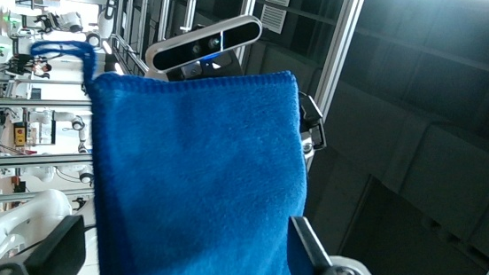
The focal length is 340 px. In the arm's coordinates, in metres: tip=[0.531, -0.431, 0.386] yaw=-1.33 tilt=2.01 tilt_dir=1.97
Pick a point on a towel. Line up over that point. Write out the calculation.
Towel: at (200, 169)
Where the gripper would land: left of the image
Error right in the image ≈ 0.017 m
Error up in the image ≈ -0.034 m
Image right, in the arm's axes = (cos(yaw), sin(yaw)) = (cos(-1.33), sin(-1.33)) = (0.238, -0.971)
Image up, in the arm's axes = (-sin(yaw), cos(yaw)) = (0.971, 0.238)
Move = error right × image right + error up × image up = 0.017 × (0.238, -0.971) + (-0.034) × (0.971, 0.238) = (-0.029, -0.025) m
Target = tip + move = (0.531, -0.431) + (-0.029, -0.025) = (0.502, -0.456) m
Length of the move = √((-0.029)² + (-0.025)²) = 0.038 m
Lined up to begin with (within 0.02 m)? 0.038 ≥ 0.02, so no
